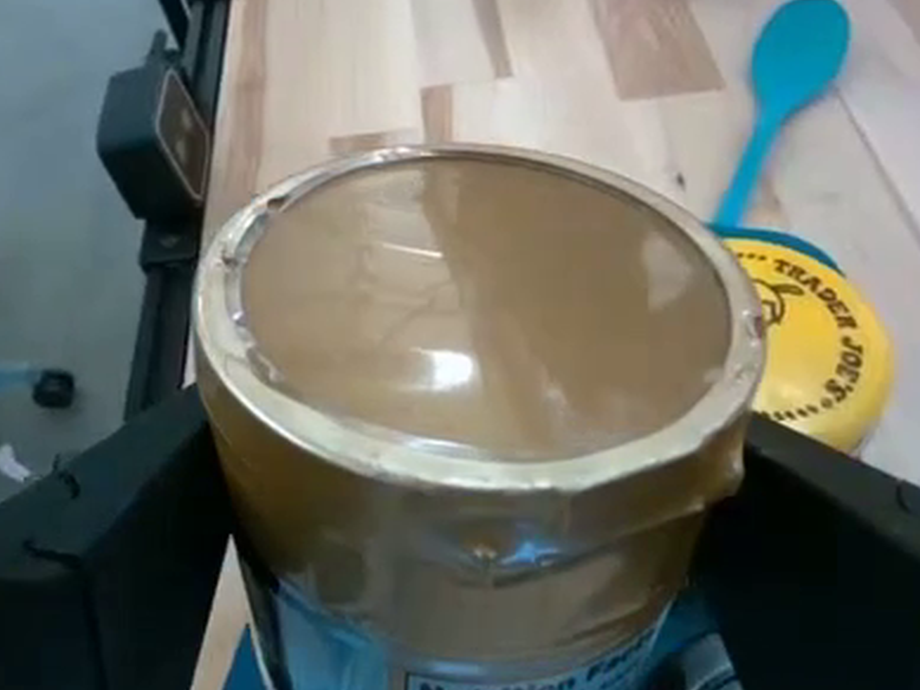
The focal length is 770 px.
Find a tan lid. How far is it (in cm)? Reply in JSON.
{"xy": [474, 317], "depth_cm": 8.3}
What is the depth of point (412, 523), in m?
0.066
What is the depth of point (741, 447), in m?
0.080
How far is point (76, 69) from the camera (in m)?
1.831
